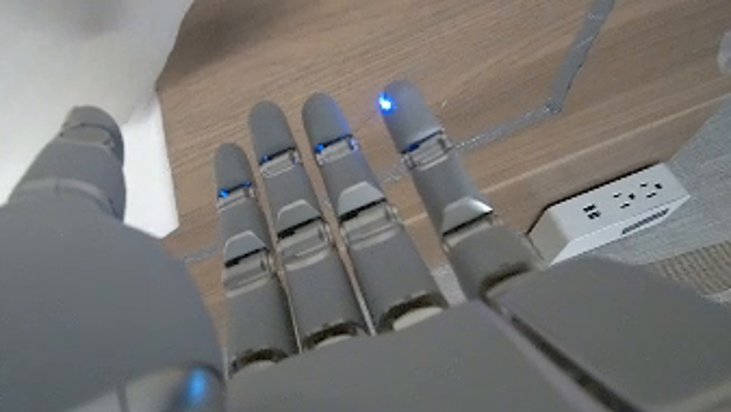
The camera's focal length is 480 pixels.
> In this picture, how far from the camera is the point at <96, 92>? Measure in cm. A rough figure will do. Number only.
21
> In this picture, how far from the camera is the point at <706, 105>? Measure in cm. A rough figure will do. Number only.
58
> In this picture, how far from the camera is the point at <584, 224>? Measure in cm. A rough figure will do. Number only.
63
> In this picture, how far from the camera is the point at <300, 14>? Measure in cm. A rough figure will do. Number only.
24
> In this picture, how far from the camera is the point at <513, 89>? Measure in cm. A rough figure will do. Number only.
39
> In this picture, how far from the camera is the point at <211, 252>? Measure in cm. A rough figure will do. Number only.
39
